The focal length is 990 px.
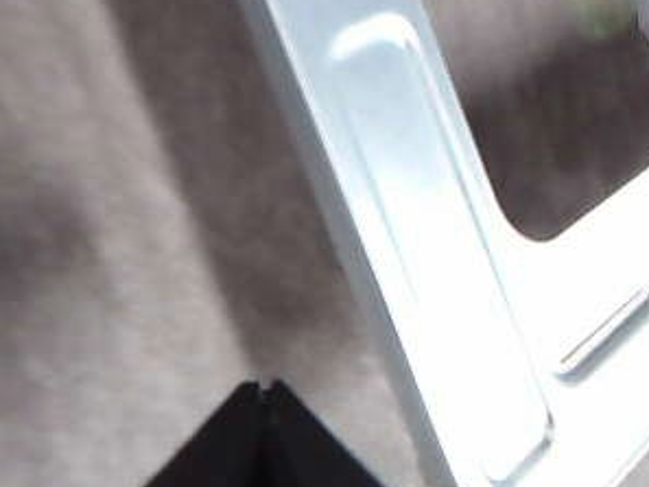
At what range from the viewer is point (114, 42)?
0.561ft

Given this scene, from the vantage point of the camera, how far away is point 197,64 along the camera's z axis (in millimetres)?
183

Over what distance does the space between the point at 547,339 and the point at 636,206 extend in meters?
0.037

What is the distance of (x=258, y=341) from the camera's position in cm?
18.7

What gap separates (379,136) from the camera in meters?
0.140

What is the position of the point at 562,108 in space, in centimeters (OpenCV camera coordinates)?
(6.0, -3.4, 25.5)

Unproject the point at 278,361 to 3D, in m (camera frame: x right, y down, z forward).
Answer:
(-0.009, 0.023, 0.190)

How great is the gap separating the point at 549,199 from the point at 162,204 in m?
0.109

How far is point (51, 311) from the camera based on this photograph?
0.159m

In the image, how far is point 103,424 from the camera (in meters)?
0.164

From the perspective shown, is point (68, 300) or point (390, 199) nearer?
point (390, 199)

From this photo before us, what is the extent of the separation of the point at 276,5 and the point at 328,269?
0.263 feet

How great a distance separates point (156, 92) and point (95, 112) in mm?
13

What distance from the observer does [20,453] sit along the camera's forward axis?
0.154 metres

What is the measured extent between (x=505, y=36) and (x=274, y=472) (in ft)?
0.537

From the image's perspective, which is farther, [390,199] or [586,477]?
[586,477]

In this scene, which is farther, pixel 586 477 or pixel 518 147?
pixel 518 147

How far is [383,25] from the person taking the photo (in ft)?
0.469

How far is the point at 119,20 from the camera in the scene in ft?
0.564

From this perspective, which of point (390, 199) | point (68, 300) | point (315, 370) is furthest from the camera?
point (315, 370)

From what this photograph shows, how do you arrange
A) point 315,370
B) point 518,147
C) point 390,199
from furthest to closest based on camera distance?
point 518,147 → point 315,370 → point 390,199

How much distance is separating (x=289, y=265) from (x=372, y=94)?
0.061 meters

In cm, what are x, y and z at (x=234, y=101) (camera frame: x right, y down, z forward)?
(-1.7, -2.7, 18.8)
